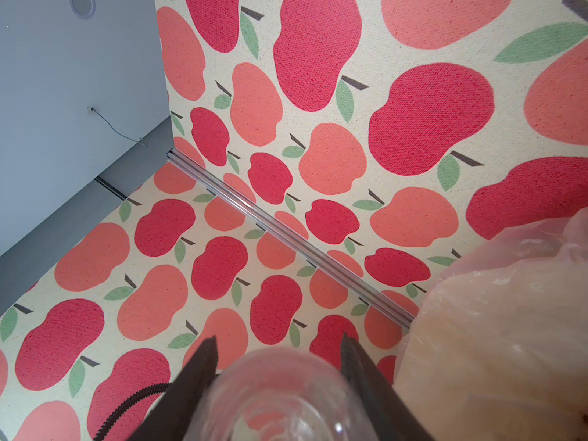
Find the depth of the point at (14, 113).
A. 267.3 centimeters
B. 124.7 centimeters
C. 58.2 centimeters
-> B
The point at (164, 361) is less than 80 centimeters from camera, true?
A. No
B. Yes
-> B
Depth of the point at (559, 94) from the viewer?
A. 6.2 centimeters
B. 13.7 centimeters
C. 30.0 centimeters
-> C
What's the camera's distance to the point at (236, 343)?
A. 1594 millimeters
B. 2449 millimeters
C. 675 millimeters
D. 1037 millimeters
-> C
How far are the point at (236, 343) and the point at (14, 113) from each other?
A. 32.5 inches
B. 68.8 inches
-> B
